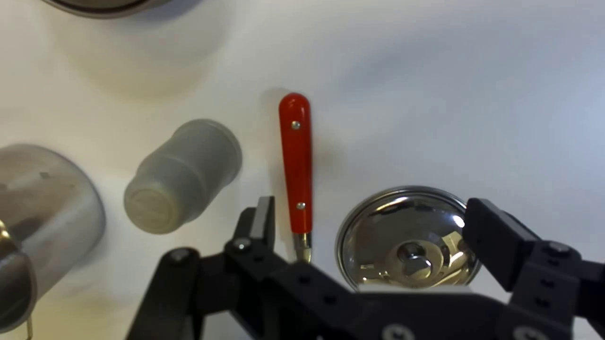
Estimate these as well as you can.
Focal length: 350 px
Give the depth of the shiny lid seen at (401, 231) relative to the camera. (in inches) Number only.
8.5
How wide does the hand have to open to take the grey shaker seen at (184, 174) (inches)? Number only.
1.5
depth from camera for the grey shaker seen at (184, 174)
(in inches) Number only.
6.5
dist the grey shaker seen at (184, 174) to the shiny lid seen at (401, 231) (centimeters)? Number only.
13.4
